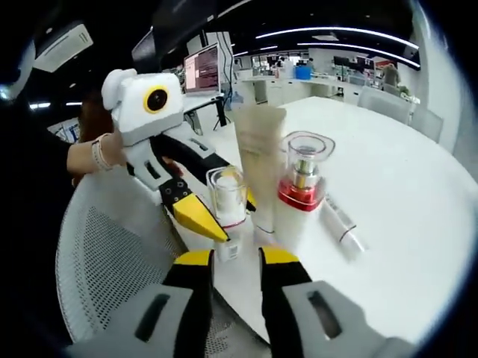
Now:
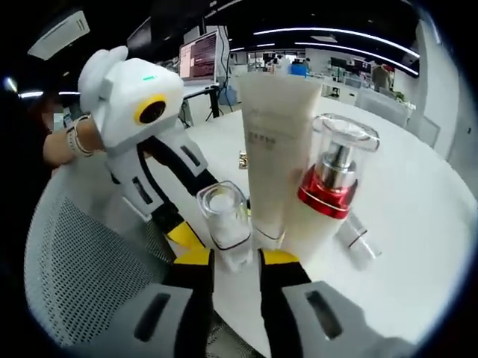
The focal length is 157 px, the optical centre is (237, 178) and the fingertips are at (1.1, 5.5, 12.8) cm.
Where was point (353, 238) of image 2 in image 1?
[342, 232]
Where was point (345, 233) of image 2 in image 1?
[335, 228]
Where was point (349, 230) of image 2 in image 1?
[338, 225]
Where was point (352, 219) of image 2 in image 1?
[340, 215]
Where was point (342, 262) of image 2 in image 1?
[333, 255]
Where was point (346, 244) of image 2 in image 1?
[337, 238]
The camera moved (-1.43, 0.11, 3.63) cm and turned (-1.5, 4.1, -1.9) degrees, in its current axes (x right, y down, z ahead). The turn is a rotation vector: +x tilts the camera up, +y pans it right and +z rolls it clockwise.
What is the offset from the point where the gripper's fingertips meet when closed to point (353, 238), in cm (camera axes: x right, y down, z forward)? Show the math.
In image 1: (342, 232)
Lens distortion: too large to triangulate
Depth by eye: about 14.9 cm
Right of the camera: about 14.8 cm
Down from the camera: about 7.6 cm
From the fingertips = (right, down, depth) - fingertips = (14.8, 7.6, 14.9) - (1.1, 5.5, 12.8) = (13.7, 2.1, 2.1) cm
Between the fingers? no
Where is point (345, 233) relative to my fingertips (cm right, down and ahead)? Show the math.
In image 1: (335, 228)
Lens distortion: too large to triangulate
Depth by eye: about 16.3 cm
Right of the camera: about 14.3 cm
Down from the camera: about 7.3 cm
From the fingertips = (right, down, depth) - fingertips = (14.3, 7.3, 16.3) - (1.1, 5.5, 12.8) = (13.2, 1.8, 3.5) cm
Between the fingers? no
